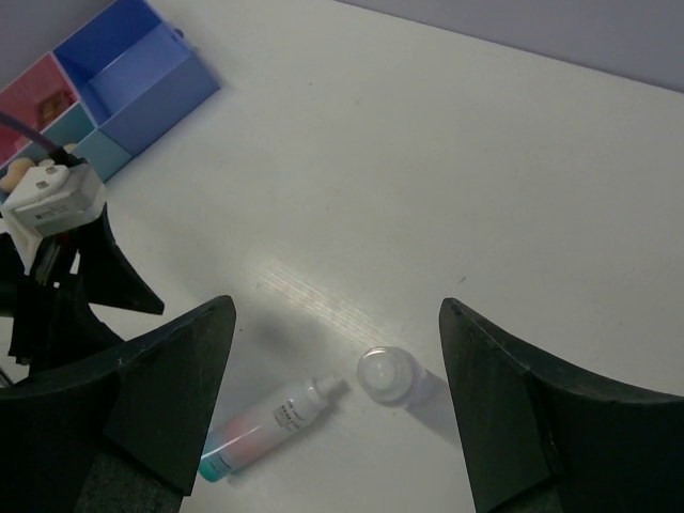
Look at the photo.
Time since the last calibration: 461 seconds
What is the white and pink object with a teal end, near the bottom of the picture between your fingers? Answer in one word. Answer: Bottle
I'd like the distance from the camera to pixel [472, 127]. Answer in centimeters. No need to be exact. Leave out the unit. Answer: 50
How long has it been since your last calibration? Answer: It has been 461 seconds since my last calibration.
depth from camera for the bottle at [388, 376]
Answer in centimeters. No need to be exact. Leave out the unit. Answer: 27
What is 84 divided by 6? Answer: 84 divided by 6 is 14.
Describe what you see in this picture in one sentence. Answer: Two black gripper fingers reach over a pale table with one container lying down and another standing up, while another gripper and some blue, red and teal bins are at the left.
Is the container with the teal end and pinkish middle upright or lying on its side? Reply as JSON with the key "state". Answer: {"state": "lying on its side"}
